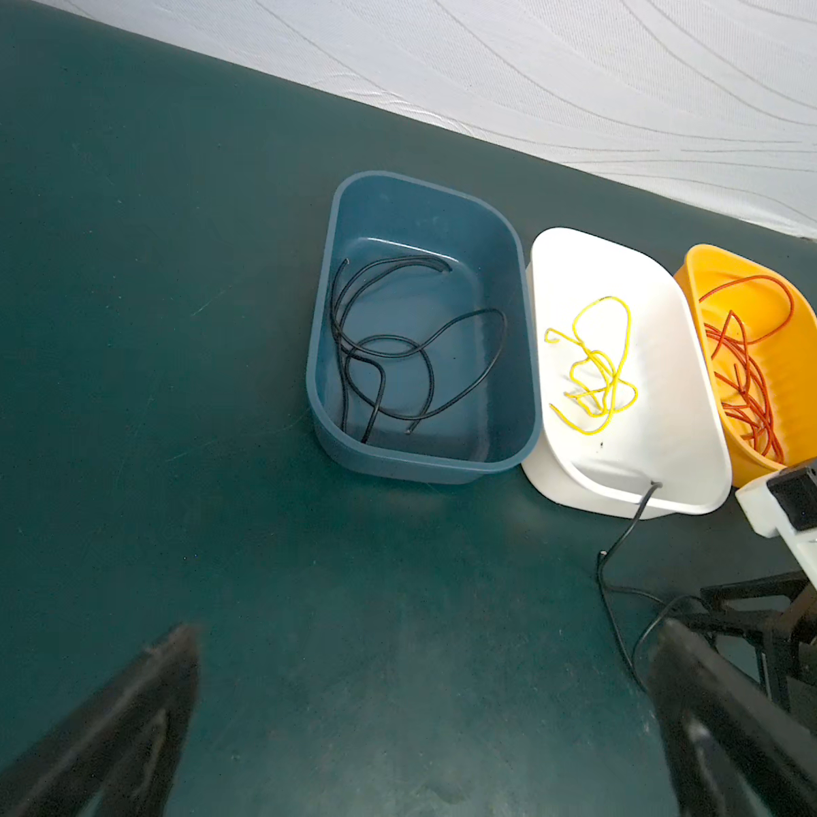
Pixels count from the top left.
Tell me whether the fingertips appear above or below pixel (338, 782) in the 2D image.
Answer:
Above.
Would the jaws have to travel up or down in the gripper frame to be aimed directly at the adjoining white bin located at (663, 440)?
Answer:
Down.
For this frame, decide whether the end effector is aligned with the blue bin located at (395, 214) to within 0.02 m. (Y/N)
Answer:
N.
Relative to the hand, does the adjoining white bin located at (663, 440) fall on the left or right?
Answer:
Right.
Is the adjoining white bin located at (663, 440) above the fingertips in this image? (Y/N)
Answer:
Y.
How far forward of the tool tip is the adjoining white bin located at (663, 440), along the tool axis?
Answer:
28.6 cm.
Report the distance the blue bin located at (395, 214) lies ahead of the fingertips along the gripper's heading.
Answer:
37.7 cm.
